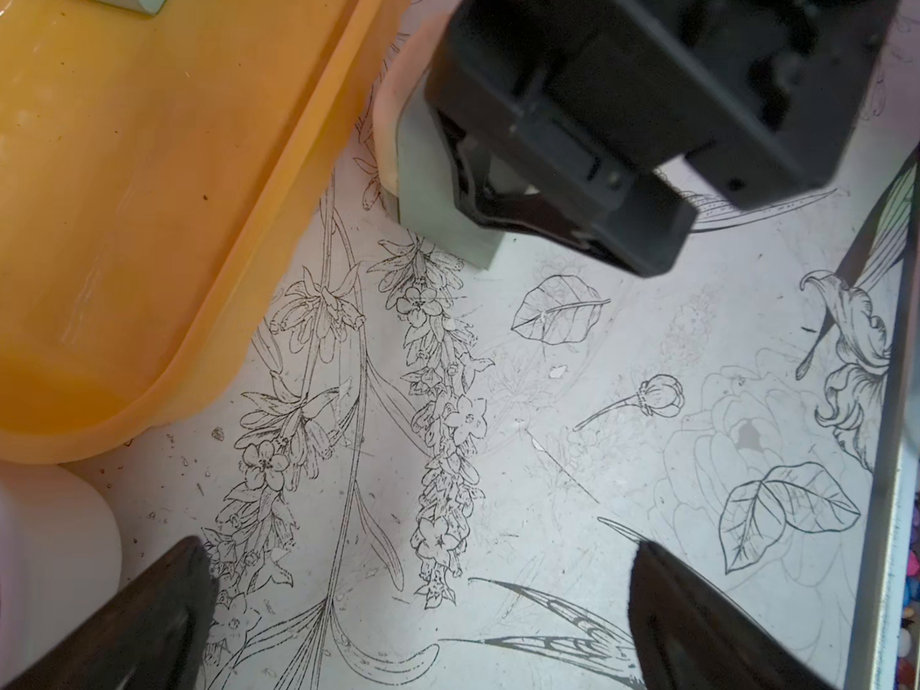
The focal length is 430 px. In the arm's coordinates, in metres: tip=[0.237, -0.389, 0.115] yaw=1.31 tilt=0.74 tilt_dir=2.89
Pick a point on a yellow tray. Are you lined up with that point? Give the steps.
Yellow tray: at (81, 158)
Where the gripper would land, going straight down: (424, 505)
Gap right in the image ≈ -0.178 m
Gap up in the image ≈ 0.162 m
Image right, in the arm's axes = (cos(yaw), sin(yaw)) = (cos(1.31), sin(1.31)) = (0.258, 0.966)
Image up, in the arm's axes = (-sin(yaw), cos(yaw)) = (-0.966, 0.258)
Move = gap right × image right + gap up × image up = -0.178 × (0.258, 0.966) + 0.162 × (-0.966, 0.258) = (-0.202, -0.130) m
Target = tip + move = (0.237, -0.389) + (-0.202, -0.130) = (0.035, -0.519) m
Distance to move = √((-0.202)² + (-0.130)²) = 0.240 m
Lined up (within 0.02 m)? 0.240 ≥ 0.02, so no
